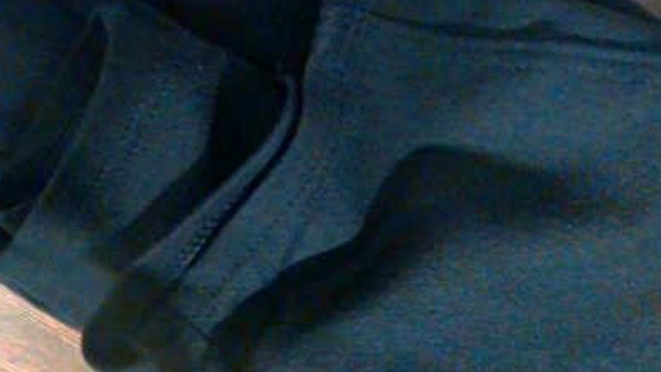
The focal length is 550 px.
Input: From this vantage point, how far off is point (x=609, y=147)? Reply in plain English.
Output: Relative to the camera, point (x=609, y=147) sits at a depth of 5.3 inches.
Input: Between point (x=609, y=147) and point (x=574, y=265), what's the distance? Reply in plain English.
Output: Point (x=574, y=265) lies at a distance from point (x=609, y=147) of about 1.1 inches.
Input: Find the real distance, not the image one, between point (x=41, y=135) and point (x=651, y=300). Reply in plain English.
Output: The straight-line distance between point (x=41, y=135) and point (x=651, y=300) is 5.9 inches.
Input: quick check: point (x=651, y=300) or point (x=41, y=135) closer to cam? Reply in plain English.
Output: Point (x=651, y=300) and point (x=41, y=135) differ in depth, and the closer of them is point (x=41, y=135).
